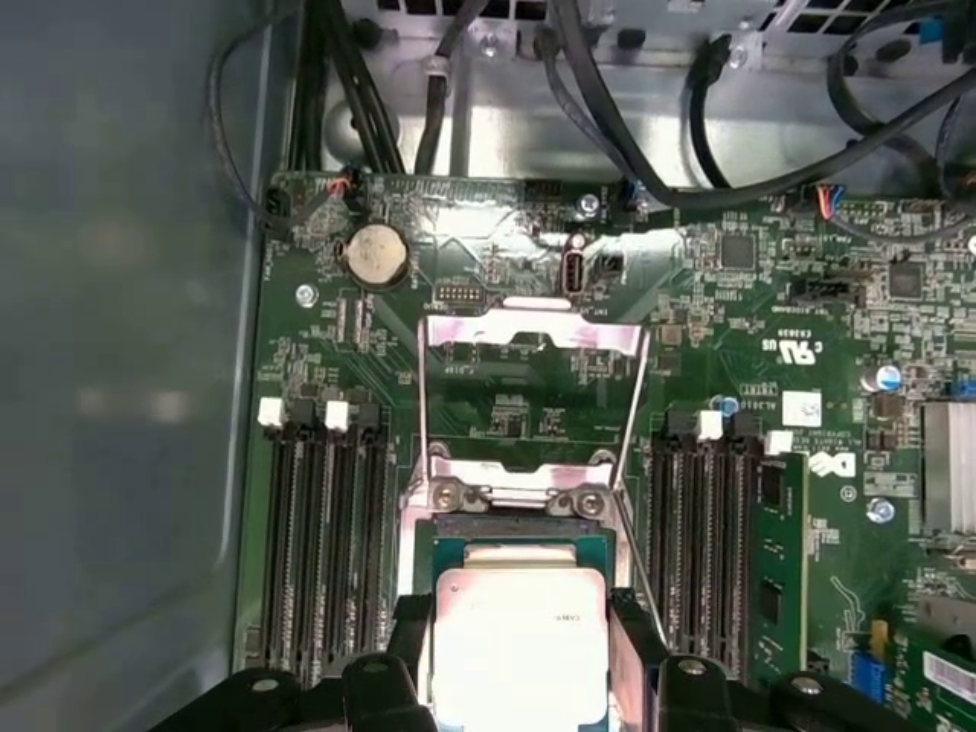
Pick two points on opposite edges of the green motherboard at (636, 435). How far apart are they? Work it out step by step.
Physical size: about 21.8 cm
Opposite edges: (255, 427), (922, 442)
Apparent size = sqrt((922 - 255)^2 + (442 - 427)^2) = 667 px
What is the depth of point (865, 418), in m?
0.202
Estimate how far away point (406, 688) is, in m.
0.099
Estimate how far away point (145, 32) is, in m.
0.138
